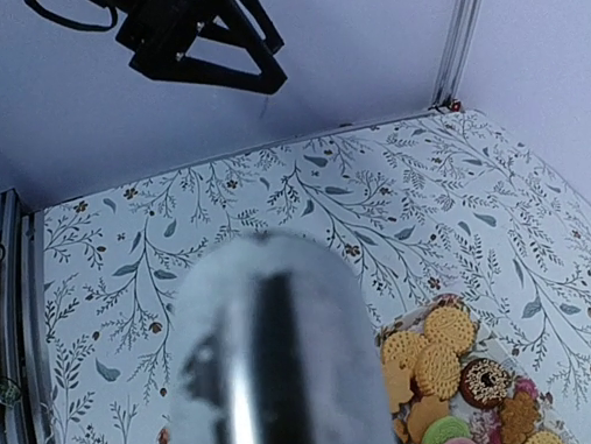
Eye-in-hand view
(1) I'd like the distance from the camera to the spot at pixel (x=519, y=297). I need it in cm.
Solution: 36.7 centimetres
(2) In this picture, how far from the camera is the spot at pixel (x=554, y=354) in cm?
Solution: 31.9 centimetres
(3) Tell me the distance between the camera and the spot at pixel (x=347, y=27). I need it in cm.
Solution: 52.1 centimetres
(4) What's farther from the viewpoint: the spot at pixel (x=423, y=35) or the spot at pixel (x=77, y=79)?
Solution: The spot at pixel (x=423, y=35)
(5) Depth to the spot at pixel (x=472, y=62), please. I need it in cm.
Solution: 61.7 centimetres
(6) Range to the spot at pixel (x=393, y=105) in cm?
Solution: 67.0 centimetres
